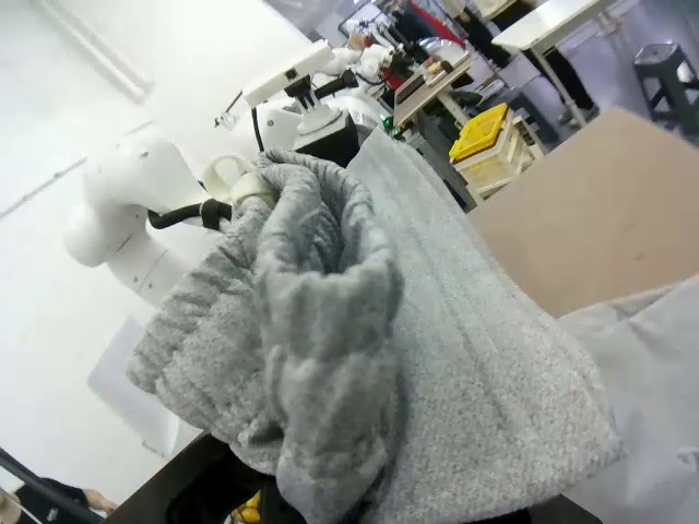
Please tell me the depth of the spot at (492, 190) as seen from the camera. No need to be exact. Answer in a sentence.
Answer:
The z-distance from the camera to the spot at (492, 190) is 1.7 metres.
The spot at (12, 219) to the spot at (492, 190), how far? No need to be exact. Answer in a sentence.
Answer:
Taking depth into account, the spot at (12, 219) and the spot at (492, 190) are 3.6 metres apart.
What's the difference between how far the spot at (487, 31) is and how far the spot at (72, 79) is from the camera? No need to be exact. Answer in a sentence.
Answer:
The spot at (487, 31) is more remote from the camera than the spot at (72, 79) by 0.7 metres.
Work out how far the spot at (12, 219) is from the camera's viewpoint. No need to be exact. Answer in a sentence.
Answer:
The distance between the camera and the spot at (12, 219) comes out to 2.4 metres.
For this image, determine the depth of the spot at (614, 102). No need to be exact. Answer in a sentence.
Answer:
Relative to the camera, the spot at (614, 102) sits at a depth of 2.1 metres.
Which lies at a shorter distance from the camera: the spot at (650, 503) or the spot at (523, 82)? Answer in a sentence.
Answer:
Of the spot at (650, 503) and the spot at (523, 82), the camera is closer to the spot at (650, 503).
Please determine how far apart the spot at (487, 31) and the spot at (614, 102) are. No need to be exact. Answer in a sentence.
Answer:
The spot at (487, 31) and the spot at (614, 102) sit about 2.6 metres from each other.
